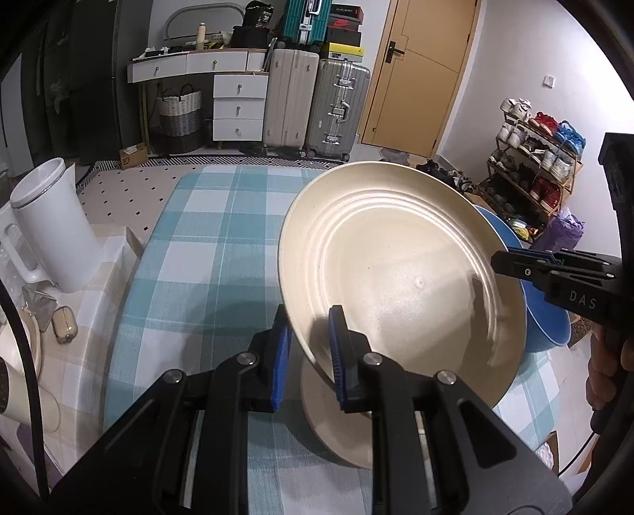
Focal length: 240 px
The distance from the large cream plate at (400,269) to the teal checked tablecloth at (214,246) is 34 cm.
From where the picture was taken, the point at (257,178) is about 60 cm away.
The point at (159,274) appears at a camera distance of 35 cm.
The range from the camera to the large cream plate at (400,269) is 18 cm.
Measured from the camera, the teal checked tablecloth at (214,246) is 42 cm away.
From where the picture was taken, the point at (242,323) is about 33 cm away.
